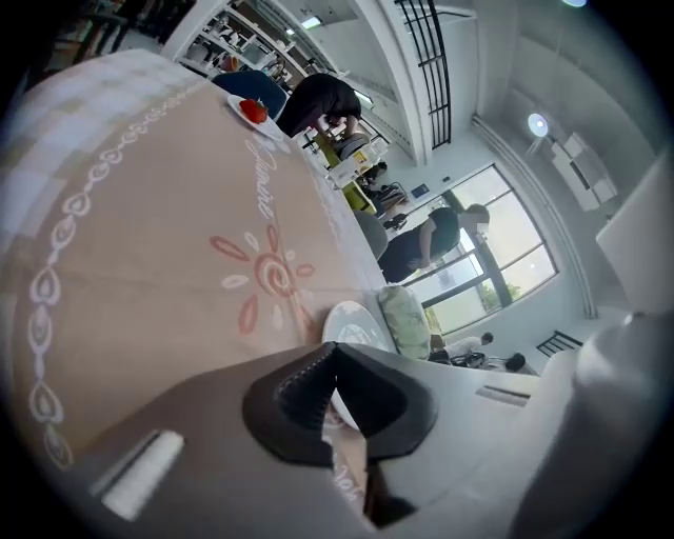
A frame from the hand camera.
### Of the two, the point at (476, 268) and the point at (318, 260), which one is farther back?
The point at (476, 268)

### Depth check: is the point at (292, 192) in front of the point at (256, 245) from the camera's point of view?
No

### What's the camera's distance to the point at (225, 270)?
100 millimeters

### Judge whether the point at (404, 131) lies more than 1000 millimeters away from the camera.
Yes

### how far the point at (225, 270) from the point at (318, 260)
120 millimeters

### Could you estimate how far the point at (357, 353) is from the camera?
88 millimeters

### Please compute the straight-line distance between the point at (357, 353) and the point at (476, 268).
4787 millimeters

